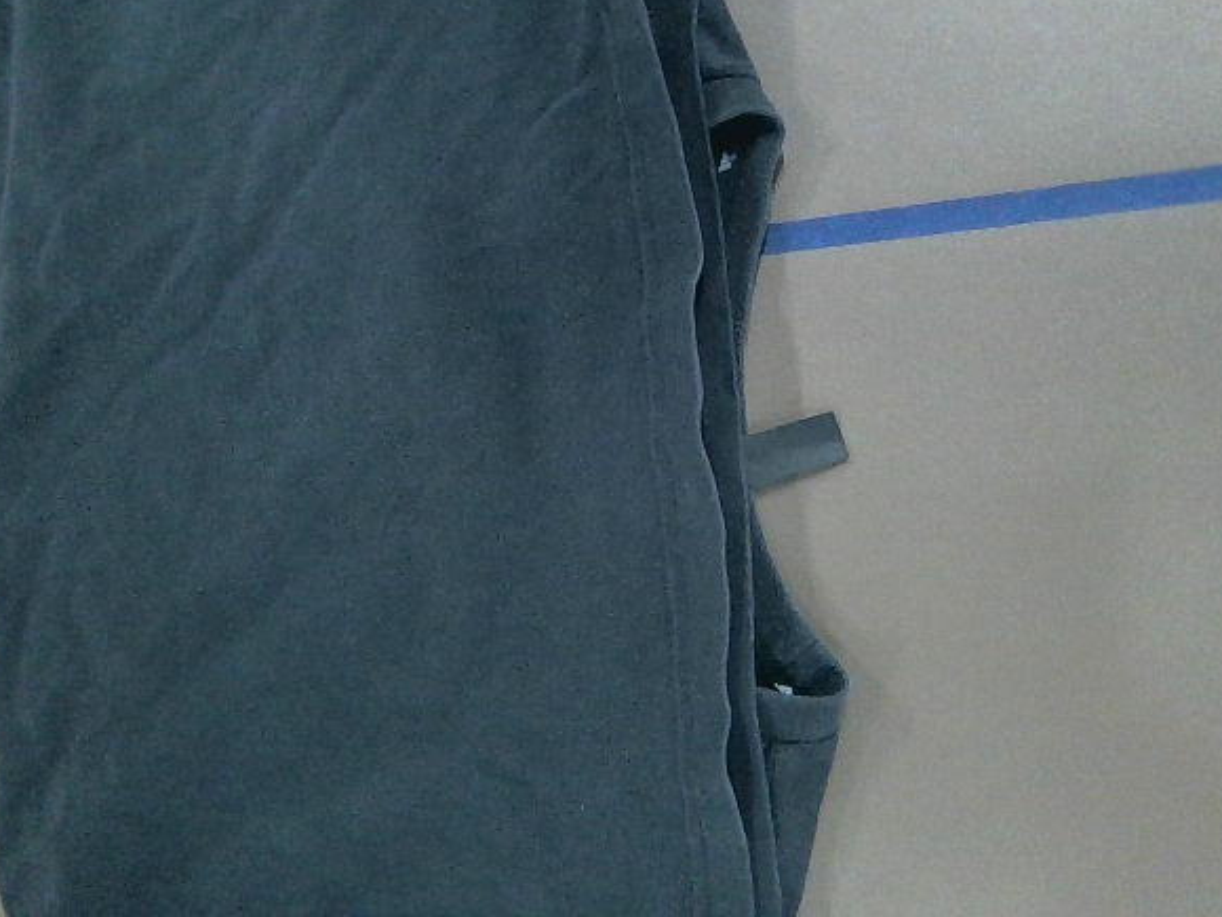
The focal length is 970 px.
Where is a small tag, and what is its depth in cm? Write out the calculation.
Location: (793, 445)
Endpoints: (747, 466), (841, 435)
Size in the image = sqrt((841 - 747)**2 + (466 - 435)**2) = 99 px
Physical size ~ 3.1 cm
Distance = focal length * physical size / size in the image = 970 * 3.1 / 99 = 30.4 cm
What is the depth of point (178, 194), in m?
0.38
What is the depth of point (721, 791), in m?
0.31
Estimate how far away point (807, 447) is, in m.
0.31
